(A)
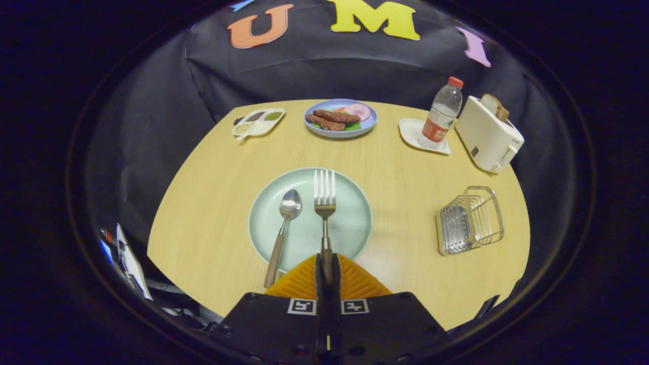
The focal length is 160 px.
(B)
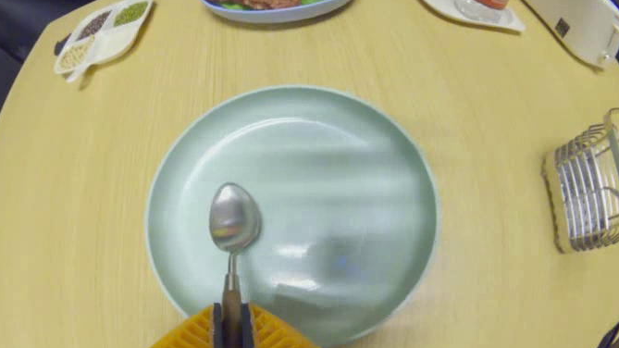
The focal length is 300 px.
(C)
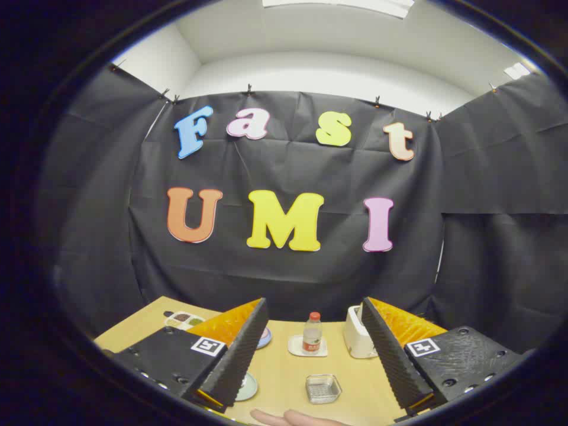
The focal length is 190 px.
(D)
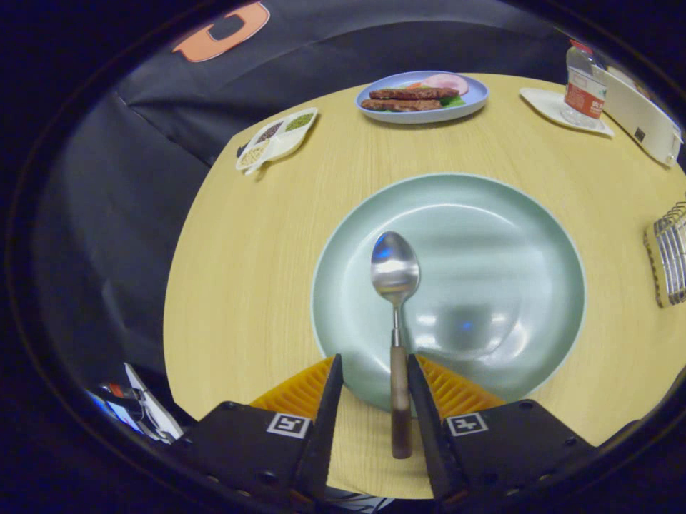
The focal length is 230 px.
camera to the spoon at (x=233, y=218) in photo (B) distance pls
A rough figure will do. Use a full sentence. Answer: The picture puts the spoon at (x=233, y=218) in photo (B) at a depth of 196 mm.
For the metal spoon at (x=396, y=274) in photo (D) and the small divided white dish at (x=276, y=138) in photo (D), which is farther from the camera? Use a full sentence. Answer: Between the metal spoon at (x=396, y=274) in photo (D) and the small divided white dish at (x=276, y=138) in photo (D), the one lying at greater depth is the small divided white dish.
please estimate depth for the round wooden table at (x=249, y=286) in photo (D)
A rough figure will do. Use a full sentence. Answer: Looking through the camera, the round wooden table at (x=249, y=286) in photo (D) is about 260 mm away.
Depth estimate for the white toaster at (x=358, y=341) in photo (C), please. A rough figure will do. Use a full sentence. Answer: The camera is separated from the white toaster at (x=358, y=341) in photo (C) by 411 mm.
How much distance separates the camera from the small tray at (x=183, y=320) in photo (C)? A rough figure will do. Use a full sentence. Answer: The depth of the small tray at (x=183, y=320) in photo (C) is 610 mm.
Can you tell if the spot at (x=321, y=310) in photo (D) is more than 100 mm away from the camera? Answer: yes
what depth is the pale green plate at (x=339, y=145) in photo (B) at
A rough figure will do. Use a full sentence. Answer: The depth of the pale green plate at (x=339, y=145) in photo (B) is 229 mm.
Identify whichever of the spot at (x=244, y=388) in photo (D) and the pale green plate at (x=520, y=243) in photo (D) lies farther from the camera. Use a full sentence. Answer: Seen from the camera, of the spot at (x=244, y=388) in photo (D) and the pale green plate at (x=520, y=243) in photo (D) the further one is the spot at (x=244, y=388) in photo (D).
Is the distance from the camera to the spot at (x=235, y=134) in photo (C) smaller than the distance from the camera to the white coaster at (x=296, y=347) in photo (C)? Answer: no
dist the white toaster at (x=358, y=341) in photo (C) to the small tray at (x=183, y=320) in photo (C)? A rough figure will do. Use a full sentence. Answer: A straight line from the white toaster at (x=358, y=341) in photo (C) to the small tray at (x=183, y=320) in photo (C) would be 702 mm long.
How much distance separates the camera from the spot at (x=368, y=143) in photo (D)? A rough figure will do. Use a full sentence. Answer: Seen from the camera, the spot at (x=368, y=143) in photo (D) lies at a depth of 271 mm.
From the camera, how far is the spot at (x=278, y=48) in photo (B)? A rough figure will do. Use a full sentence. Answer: In camera coordinates, the spot at (x=278, y=48) in photo (B) has a depth of 282 mm.
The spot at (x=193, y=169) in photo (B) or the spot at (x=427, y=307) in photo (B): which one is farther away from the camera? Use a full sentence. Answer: Of the spot at (x=193, y=169) in photo (B) and the spot at (x=427, y=307) in photo (B), the one farther from the camera is the spot at (x=193, y=169) in photo (B).
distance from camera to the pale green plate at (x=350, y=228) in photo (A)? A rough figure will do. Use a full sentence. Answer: The pale green plate at (x=350, y=228) in photo (A) lies at roughly 256 mm from the camera.
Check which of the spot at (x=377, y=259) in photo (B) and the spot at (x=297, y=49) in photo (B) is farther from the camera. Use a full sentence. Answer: Depth comparison of the spot at (x=377, y=259) in photo (B) and the spot at (x=297, y=49) in photo (B): the farther is the spot at (x=297, y=49) in photo (B).
